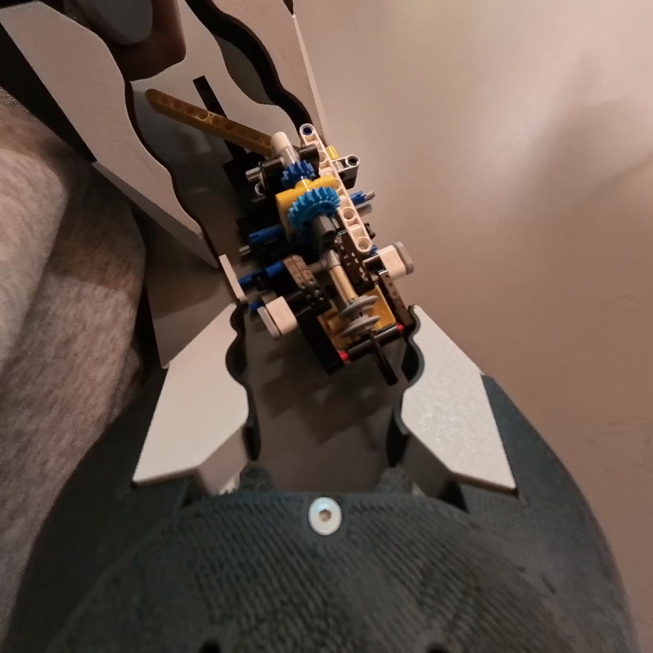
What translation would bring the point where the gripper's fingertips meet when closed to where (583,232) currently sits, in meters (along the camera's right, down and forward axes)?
(0.163, -0.045, 0.021)

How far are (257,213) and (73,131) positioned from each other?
72mm

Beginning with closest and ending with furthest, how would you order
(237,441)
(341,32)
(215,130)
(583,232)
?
(237,441) < (215,130) < (583,232) < (341,32)

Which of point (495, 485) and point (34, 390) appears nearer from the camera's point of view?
point (495, 485)

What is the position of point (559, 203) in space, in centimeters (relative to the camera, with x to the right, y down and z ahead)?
(15.2, -8.0, 17.8)

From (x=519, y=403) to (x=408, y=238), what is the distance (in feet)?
0.365

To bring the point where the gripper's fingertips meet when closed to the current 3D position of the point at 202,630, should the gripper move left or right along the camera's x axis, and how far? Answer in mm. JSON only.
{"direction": "left", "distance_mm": 17}

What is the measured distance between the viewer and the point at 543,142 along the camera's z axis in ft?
0.622

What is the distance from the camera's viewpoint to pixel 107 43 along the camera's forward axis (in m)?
0.122

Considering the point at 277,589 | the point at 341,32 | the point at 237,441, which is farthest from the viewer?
the point at 341,32

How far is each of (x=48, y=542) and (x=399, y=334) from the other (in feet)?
0.365

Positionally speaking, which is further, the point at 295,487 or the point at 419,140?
the point at 419,140

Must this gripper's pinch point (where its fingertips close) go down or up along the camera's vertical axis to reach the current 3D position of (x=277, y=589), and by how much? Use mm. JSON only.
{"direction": "down", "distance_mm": 54}

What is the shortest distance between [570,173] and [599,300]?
90 millimetres

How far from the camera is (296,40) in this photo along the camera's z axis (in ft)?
0.388

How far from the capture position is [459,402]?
0.254ft

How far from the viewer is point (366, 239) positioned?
0.121m

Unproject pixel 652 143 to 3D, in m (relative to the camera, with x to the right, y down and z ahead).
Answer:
(0.230, -0.129, 0.193)

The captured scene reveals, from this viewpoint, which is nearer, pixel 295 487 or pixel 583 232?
pixel 295 487

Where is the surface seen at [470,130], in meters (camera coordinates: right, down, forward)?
(0.100, -0.136, 0.190)

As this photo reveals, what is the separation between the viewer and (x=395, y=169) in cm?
18.0

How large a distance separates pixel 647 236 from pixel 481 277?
116 mm

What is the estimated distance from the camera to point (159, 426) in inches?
2.76

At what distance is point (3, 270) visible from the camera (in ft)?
0.253

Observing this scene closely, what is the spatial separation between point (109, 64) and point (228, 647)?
0.530 feet

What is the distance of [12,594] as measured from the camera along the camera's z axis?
0.332 ft

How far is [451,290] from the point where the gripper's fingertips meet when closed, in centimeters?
7.5
